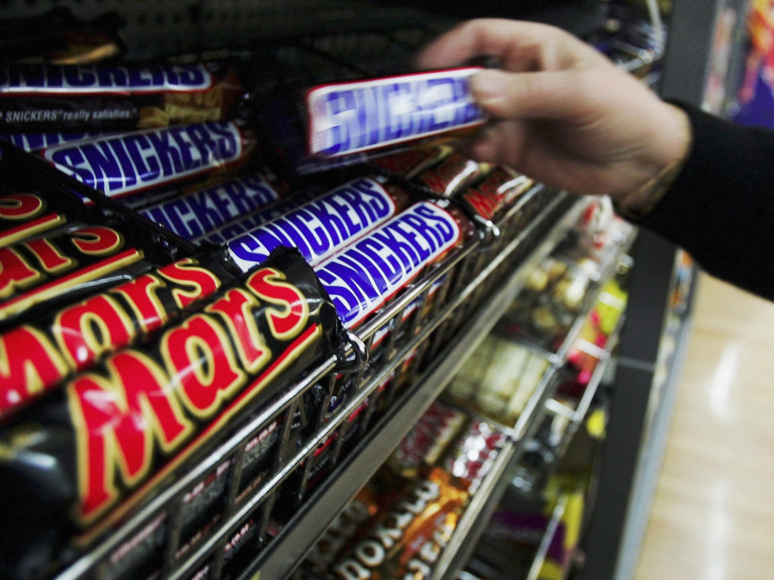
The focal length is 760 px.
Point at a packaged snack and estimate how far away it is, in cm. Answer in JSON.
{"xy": [369, 118], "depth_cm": 40.2}
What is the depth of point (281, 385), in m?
0.337
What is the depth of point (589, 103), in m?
0.544
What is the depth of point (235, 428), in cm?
32.1
